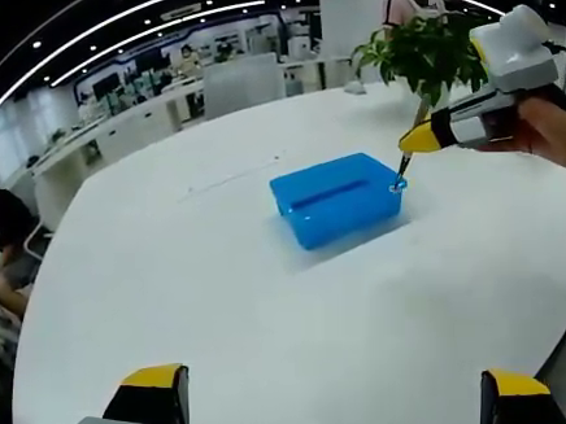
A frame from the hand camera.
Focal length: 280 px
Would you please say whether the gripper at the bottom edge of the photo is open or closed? It is open.
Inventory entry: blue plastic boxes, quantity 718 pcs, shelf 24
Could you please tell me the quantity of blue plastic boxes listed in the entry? 718 pcs
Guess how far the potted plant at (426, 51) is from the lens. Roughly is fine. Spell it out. twenty inches
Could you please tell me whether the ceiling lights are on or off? The ceiling lights are on.
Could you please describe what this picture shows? A blue plastic box sits on a white table in an office, with a yellow-tipped tool touching its corner and a leafy green plant behind it.
